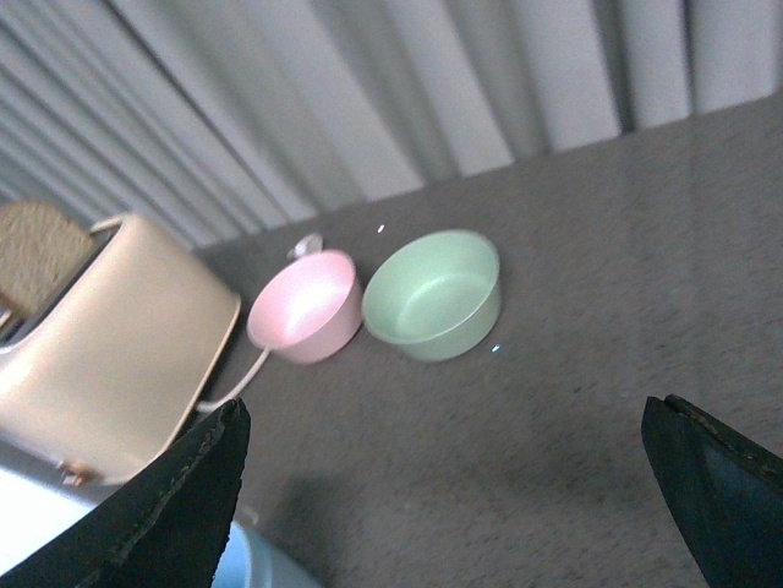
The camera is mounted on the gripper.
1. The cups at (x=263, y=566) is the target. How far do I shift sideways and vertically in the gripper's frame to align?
7.3cm to the left, 16.7cm down
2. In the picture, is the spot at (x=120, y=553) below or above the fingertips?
below
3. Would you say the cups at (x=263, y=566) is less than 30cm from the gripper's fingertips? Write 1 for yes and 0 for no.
1
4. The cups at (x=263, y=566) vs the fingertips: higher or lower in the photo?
lower
